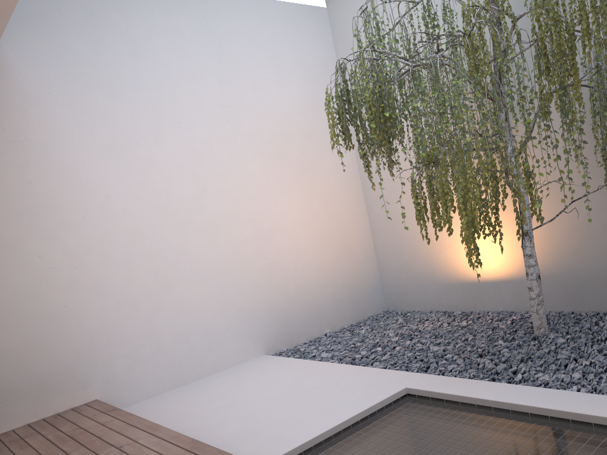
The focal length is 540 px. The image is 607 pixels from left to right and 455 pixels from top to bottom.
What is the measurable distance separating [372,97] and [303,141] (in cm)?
236

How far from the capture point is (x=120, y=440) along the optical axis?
3190 mm

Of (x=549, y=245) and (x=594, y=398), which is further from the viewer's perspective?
(x=549, y=245)

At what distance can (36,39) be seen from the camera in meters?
4.45

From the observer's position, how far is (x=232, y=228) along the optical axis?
5.03 metres

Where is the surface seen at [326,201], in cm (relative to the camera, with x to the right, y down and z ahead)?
(22, -26, 557)

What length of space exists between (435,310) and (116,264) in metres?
2.78

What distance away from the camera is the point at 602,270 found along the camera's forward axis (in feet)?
11.9

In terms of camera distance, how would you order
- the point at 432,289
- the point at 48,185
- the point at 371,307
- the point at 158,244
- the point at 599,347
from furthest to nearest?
1. the point at 371,307
2. the point at 432,289
3. the point at 158,244
4. the point at 48,185
5. the point at 599,347

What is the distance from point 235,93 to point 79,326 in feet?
7.45

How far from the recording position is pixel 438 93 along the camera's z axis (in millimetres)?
2947

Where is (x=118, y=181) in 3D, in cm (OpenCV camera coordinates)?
(-135, -33, 460)

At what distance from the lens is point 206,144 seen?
499cm

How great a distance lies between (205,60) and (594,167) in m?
3.38

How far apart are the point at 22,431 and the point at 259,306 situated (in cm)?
185

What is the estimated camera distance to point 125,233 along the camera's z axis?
4581mm

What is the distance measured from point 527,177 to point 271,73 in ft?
11.0

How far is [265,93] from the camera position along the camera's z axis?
5341 mm

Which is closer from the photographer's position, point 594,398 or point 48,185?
point 594,398

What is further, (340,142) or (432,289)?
(340,142)

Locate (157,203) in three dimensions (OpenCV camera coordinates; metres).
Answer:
(-1.11, -0.17, 4.73)

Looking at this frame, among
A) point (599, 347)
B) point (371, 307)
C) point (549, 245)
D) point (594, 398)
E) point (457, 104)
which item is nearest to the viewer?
point (594, 398)

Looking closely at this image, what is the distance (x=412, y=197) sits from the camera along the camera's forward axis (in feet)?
10.6
